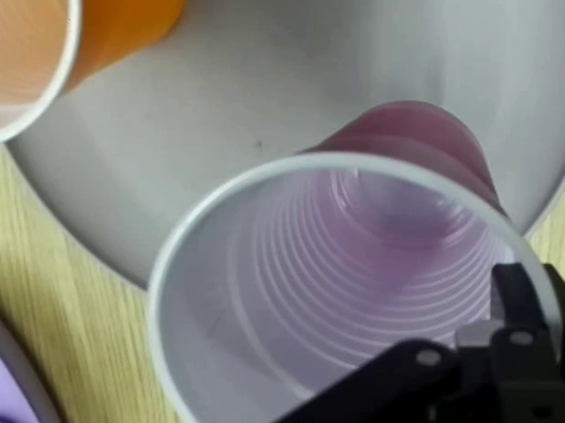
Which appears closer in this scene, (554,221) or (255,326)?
(255,326)

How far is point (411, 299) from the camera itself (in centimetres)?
22.1

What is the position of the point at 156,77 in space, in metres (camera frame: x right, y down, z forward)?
(-0.054, -0.059, 0.316)

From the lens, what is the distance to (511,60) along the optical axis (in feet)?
0.914

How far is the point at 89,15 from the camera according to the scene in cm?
19.5

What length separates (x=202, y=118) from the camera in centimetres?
31.7

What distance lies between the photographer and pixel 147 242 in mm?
340

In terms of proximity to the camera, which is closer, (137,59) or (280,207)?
(280,207)

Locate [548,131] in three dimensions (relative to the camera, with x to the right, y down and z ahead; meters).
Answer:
(0.117, -0.036, 0.283)

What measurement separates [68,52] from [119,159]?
0.143 metres

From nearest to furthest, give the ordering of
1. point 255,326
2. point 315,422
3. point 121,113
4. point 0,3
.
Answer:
1. point 315,422
2. point 255,326
3. point 0,3
4. point 121,113

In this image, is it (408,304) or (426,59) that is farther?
(426,59)

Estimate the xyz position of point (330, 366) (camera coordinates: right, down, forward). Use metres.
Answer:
(0.014, 0.045, 0.194)

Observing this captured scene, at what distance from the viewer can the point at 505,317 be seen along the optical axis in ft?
0.448

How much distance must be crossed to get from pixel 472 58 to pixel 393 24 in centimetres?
3.7

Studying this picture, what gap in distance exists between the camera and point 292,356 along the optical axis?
191 millimetres

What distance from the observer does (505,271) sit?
6.13 inches

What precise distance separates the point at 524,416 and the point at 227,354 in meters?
0.098

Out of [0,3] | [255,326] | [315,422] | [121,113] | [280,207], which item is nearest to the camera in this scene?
[315,422]

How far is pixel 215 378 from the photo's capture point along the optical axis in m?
0.171

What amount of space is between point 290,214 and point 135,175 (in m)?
0.136

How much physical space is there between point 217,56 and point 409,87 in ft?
0.279

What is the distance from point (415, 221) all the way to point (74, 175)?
0.547 ft
